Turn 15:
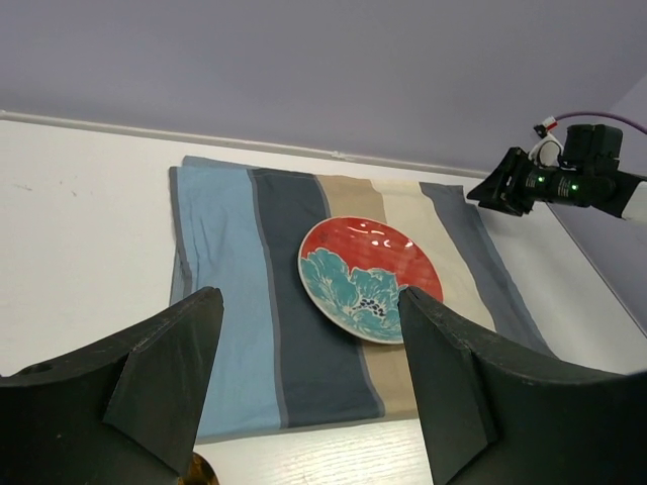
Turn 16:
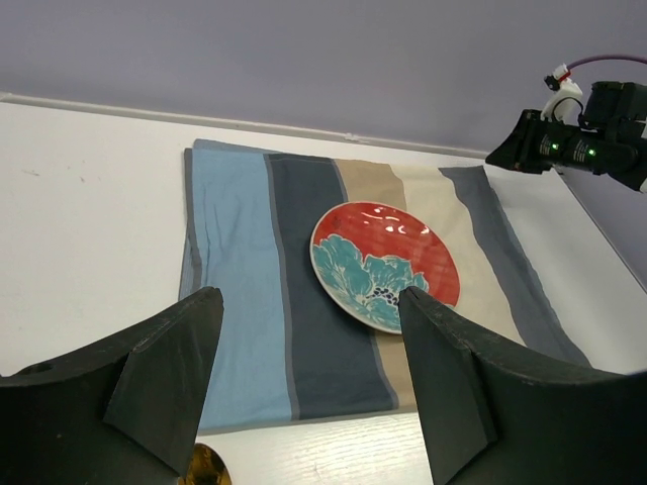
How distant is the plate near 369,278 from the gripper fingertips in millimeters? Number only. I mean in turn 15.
422

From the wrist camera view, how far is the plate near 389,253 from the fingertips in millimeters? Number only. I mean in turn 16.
428

